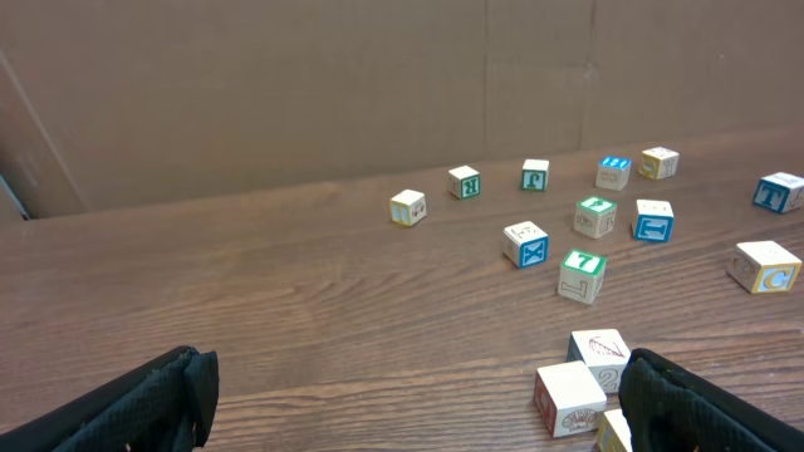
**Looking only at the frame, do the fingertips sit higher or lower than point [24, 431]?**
In the frame, the fingertips appear higher than point [24, 431].

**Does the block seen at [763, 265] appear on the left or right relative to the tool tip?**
Right.

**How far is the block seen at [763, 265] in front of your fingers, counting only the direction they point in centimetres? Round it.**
20 centimetres.

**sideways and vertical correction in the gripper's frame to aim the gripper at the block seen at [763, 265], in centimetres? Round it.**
Move 28 centimetres right and 9 centimetres down.

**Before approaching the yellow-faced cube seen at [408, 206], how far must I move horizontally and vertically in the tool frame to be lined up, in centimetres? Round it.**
1 centimetre right, 11 centimetres down.

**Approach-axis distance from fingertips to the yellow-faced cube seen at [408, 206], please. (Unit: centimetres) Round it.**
35 centimetres.

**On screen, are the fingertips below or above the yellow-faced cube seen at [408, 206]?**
In the picture, the fingertips are below the yellow-faced cube seen at [408, 206].

